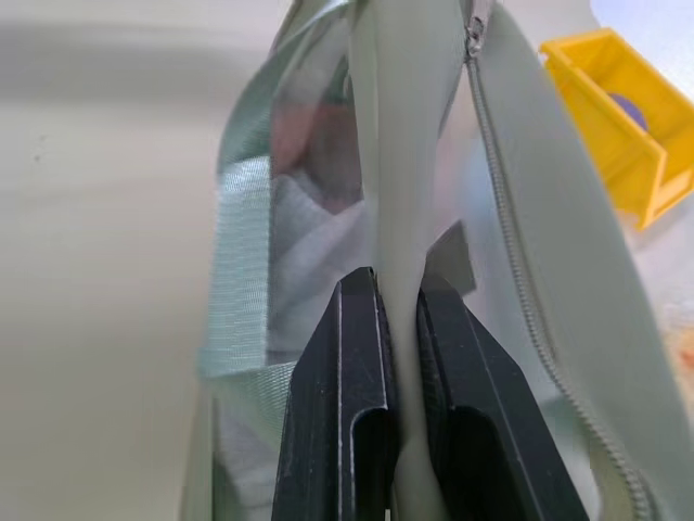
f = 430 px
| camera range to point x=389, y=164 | 84 mm. |
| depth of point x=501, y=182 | 98 mm. |
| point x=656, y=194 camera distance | 355 mm. |
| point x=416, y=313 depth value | 73 mm. |
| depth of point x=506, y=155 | 102 mm. |
